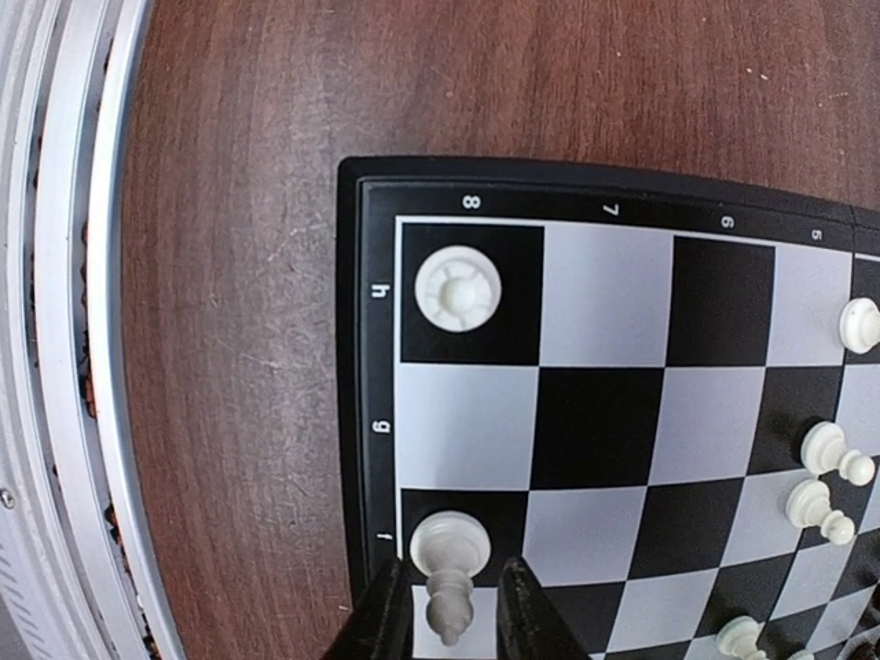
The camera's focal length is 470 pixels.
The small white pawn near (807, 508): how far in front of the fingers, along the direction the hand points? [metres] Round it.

0.01

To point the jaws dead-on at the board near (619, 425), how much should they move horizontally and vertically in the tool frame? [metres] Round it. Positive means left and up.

-0.04, +0.02

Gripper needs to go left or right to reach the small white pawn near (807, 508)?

right

